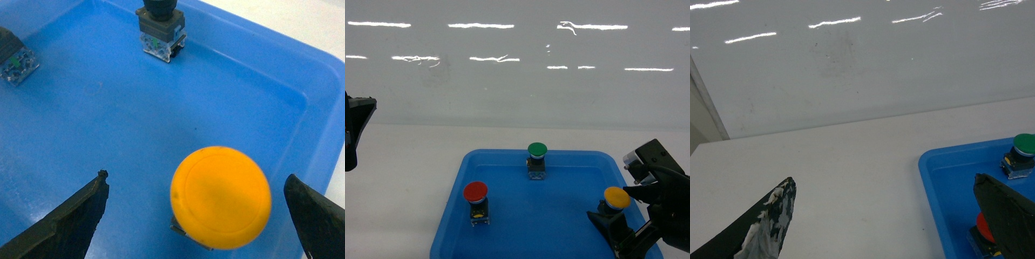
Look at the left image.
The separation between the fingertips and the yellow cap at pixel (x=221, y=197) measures 3 centimetres.
